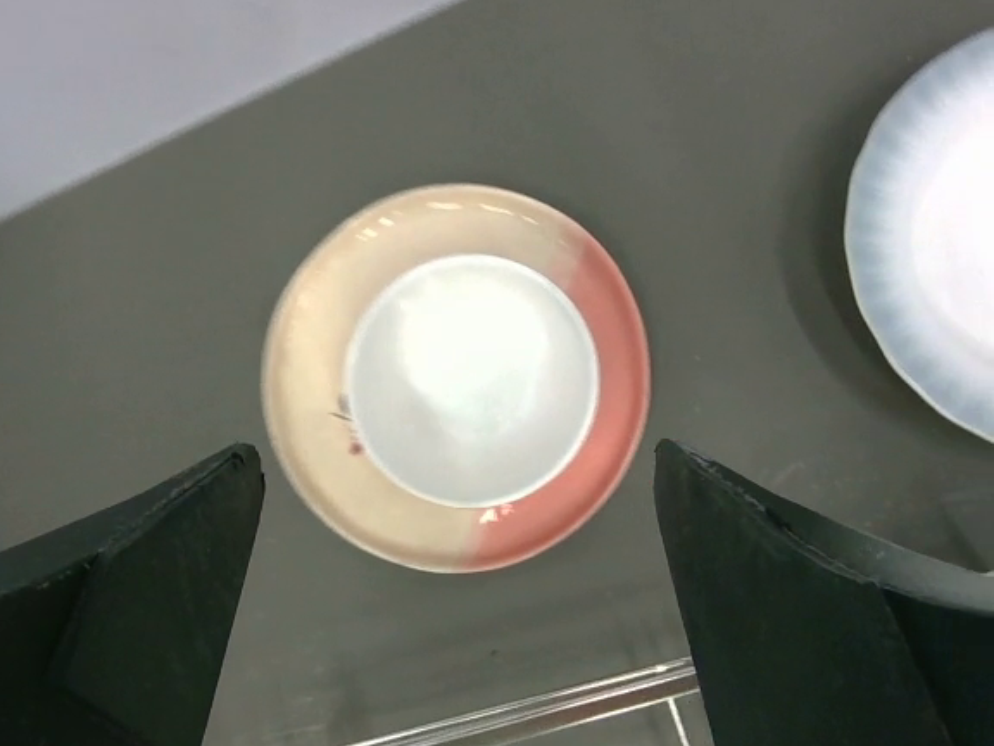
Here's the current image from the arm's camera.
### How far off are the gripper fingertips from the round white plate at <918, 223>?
About 291 mm.

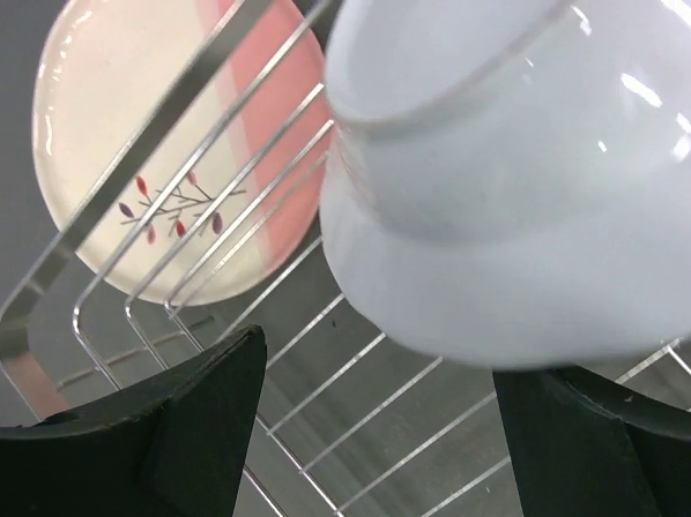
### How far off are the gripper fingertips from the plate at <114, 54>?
About 265 mm.

